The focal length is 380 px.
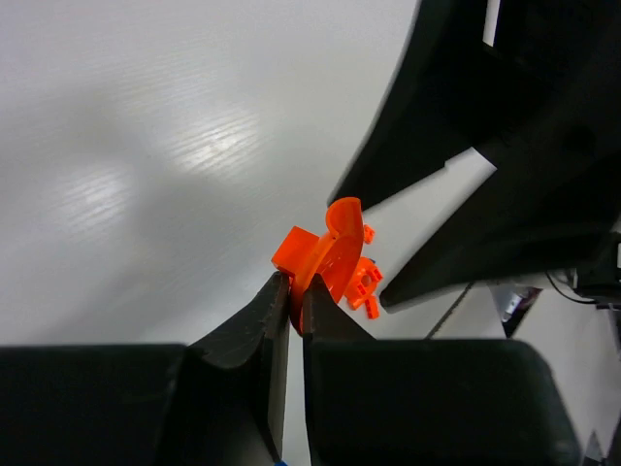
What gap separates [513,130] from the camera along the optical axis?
0.504 feet

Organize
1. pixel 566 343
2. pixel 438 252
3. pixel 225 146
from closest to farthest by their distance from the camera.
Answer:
1. pixel 438 252
2. pixel 225 146
3. pixel 566 343

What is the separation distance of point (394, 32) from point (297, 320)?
43.4 cm

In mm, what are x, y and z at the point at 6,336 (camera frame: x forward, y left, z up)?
(226, 185, -62)

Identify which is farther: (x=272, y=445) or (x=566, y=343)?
(x=566, y=343)

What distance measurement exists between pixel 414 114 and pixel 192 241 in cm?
20.5

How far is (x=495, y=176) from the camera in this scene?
11.5 cm

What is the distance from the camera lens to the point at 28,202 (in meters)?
0.235

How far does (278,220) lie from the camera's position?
1.136 feet

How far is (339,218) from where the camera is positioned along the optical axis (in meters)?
0.144

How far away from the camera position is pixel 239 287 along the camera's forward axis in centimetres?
31.9

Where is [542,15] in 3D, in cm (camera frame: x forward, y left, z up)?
(11.9, -7.2, 6.9)

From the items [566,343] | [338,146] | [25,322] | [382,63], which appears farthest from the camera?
[566,343]

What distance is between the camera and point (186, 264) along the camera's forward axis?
0.294 metres

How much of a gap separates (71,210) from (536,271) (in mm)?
267

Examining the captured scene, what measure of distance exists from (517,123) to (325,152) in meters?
0.245

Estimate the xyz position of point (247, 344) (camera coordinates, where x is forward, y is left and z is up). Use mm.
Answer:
(80, 14, -23)

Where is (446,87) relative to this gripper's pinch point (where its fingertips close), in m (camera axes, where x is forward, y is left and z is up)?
(0.002, -0.060, 0.077)

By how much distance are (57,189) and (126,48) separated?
11.3 centimetres

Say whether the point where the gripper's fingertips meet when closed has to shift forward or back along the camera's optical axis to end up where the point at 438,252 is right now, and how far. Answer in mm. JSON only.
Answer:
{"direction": "back", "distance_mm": 23}

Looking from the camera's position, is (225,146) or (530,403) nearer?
(530,403)

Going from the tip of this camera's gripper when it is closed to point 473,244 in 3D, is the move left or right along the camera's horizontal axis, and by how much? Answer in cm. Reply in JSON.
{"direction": "right", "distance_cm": 5.9}

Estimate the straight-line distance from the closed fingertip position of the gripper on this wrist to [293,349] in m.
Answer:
0.219

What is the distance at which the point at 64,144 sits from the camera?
0.811 feet

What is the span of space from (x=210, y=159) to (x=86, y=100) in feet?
0.303

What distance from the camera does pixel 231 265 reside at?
1.038 ft

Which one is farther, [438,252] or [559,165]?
[438,252]
